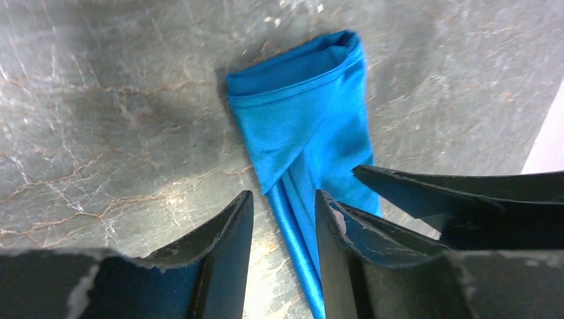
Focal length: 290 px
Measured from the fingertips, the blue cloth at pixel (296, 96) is 52 millimeters away.
